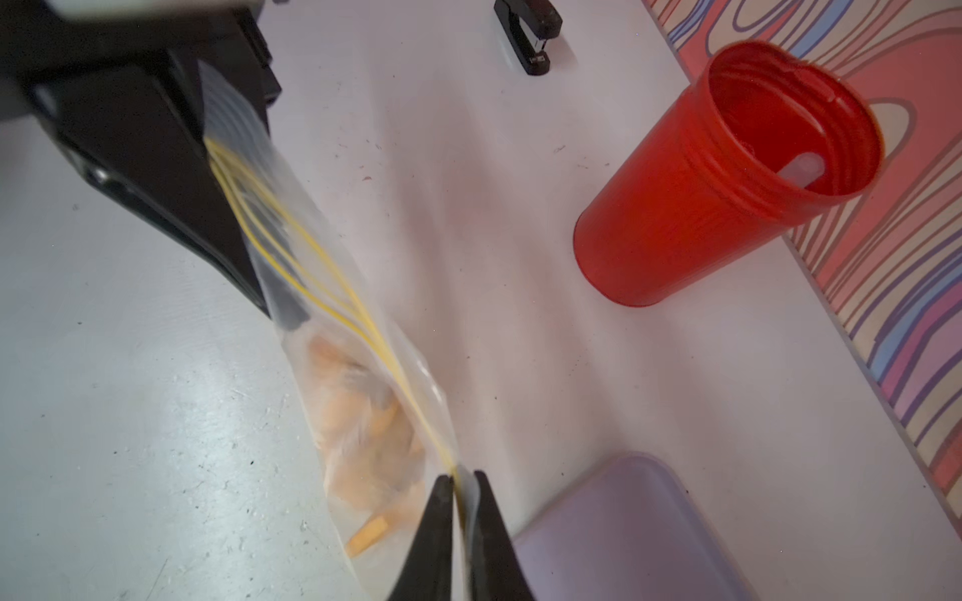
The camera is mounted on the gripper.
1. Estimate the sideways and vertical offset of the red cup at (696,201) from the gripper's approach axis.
right by 13.4 centimeters, up by 4.8 centimeters
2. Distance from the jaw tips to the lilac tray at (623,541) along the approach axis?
roughly 8.8 centimeters
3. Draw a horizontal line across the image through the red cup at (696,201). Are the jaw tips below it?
yes
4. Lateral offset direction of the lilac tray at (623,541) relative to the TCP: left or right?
right
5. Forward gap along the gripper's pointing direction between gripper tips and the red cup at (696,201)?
roughly 14.2 centimeters
